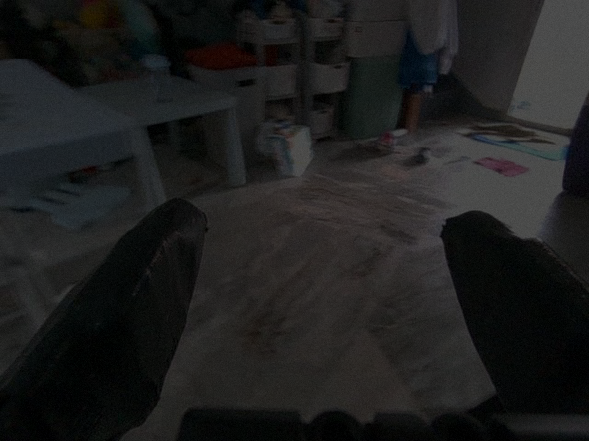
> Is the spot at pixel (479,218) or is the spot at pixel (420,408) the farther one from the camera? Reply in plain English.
The spot at pixel (420,408) is further.
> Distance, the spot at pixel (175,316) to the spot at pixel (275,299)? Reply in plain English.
It comes to 113.6 cm.
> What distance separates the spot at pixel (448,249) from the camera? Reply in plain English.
Roughly 10.6 cm from the viewpoint.
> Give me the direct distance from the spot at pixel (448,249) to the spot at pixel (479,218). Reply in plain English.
Around 1.5 cm.
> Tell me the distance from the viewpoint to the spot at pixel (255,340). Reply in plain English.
I'd say 105.3 cm.
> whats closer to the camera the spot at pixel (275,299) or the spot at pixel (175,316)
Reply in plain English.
That would be the spot at pixel (175,316).
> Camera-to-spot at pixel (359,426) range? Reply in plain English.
About 5.4 cm.
